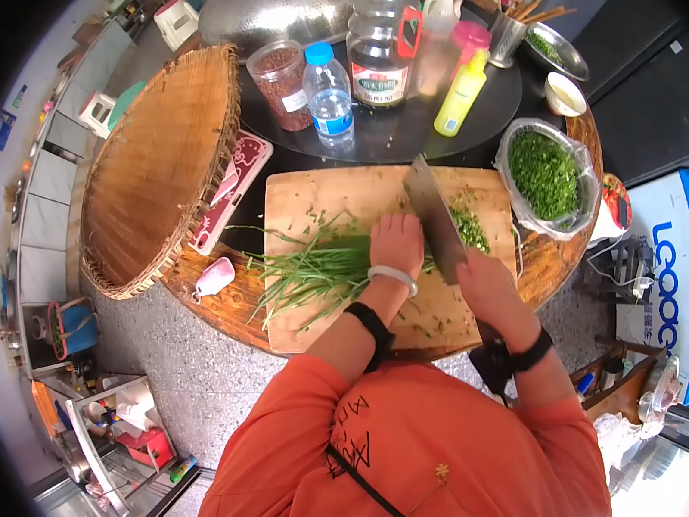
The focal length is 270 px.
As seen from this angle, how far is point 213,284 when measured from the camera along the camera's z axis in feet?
1.468

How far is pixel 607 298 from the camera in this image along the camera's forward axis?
1073 mm

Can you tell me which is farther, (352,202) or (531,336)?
(352,202)

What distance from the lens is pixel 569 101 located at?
16.56 inches

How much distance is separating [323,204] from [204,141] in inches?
11.55

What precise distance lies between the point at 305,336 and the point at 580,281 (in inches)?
65.06

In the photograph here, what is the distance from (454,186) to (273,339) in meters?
0.408

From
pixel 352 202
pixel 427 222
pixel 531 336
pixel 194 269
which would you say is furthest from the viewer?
pixel 194 269

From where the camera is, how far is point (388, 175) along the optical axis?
16.99 inches

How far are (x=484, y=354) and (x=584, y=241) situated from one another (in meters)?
0.451

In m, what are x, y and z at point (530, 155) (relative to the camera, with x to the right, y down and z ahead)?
(0.340, -0.202, 0.379)

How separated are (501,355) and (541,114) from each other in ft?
1.982

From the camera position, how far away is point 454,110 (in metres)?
0.370

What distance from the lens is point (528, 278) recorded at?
0.416 metres

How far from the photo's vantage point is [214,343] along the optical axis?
1.269 m

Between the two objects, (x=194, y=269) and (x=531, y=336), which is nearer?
(x=531, y=336)

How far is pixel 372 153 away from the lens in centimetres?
59.6

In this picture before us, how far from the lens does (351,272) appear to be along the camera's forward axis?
0.419 meters

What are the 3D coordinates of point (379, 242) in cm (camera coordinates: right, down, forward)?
(5.0, -2.3, 37.7)

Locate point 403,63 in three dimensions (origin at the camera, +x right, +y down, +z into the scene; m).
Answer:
(0.086, -0.322, 0.338)

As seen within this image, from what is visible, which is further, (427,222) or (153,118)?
(153,118)

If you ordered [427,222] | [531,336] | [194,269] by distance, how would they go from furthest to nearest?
[194,269]
[427,222]
[531,336]

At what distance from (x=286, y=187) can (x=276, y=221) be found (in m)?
0.062
